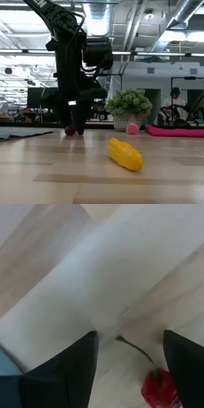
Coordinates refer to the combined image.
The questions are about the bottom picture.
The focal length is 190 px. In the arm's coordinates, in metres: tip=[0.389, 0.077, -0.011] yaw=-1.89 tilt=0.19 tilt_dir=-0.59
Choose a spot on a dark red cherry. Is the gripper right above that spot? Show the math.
Dark red cherry: at (161, 388)
Spot straight below the gripper: (128, 339)
Error right in the picture ≈ 0.018 m
Error up in the picture ≈ -0.027 m
Picture right, in the arm's axes = (cos(yaw), sin(yaw)) = (cos(-1.89), sin(-1.89)) = (-0.314, -0.949)
Picture up, in the arm's axes = (-sin(yaw), cos(yaw)) = (0.949, -0.314)
Move = error right × picture right + error up × picture up = 0.018 × (-0.314, -0.949) + (-0.027) × (0.949, -0.314) = (-0.031, -0.009) m
New position = tip + move = (0.389, 0.077) + (-0.031, -0.009) = (0.358, 0.068) m
Length of the move = √((-0.031)² + (-0.009)²) = 0.032 m
Lined up (within 0.02 m)? 0.032 ≥ 0.02, so no
